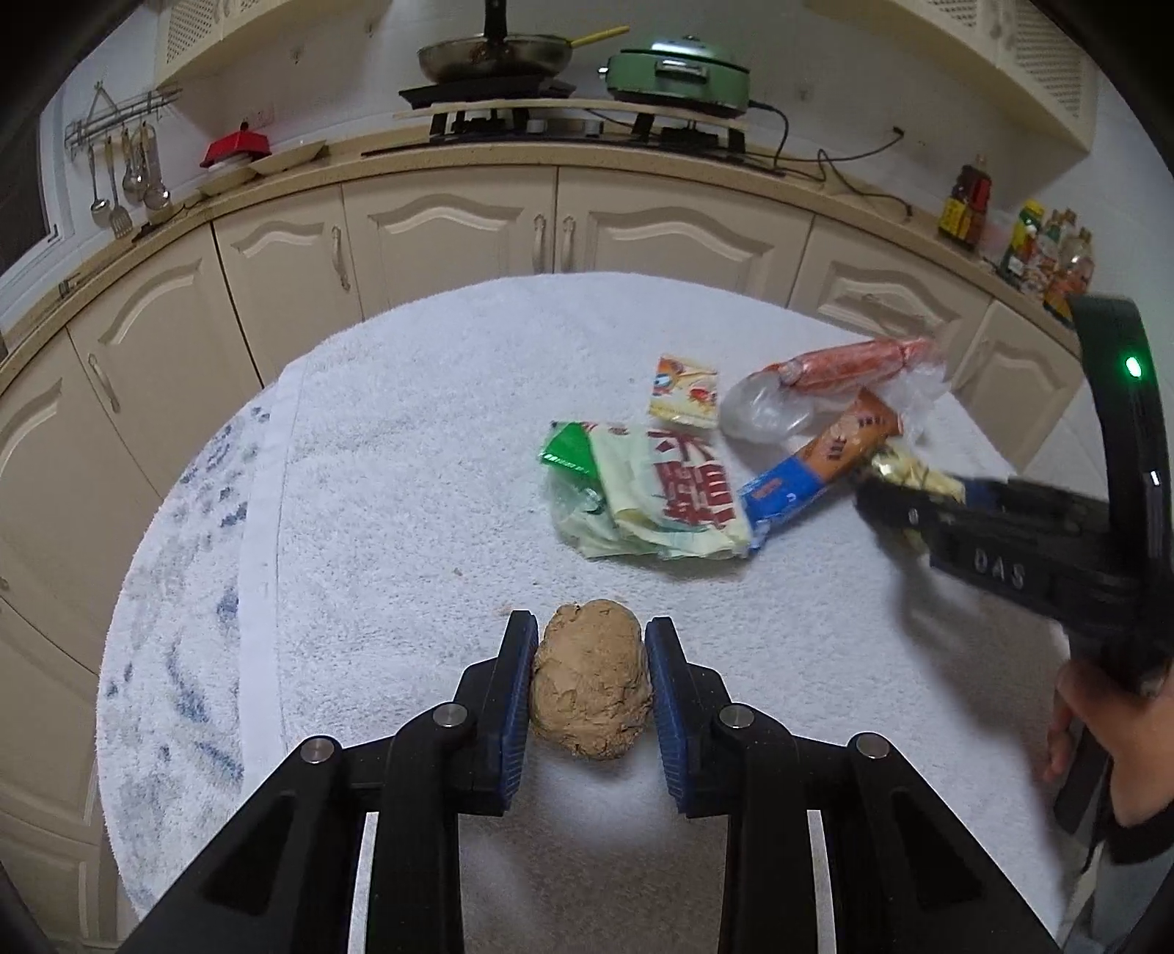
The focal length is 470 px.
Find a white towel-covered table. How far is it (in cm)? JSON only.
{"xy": [411, 456], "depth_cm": 20.3}
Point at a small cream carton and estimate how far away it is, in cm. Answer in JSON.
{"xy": [682, 392], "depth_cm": 22.5}
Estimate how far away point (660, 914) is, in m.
0.10
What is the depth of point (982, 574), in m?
0.11
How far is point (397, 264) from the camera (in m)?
0.72
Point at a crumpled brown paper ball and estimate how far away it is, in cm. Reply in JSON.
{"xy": [590, 680], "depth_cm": 11.2}
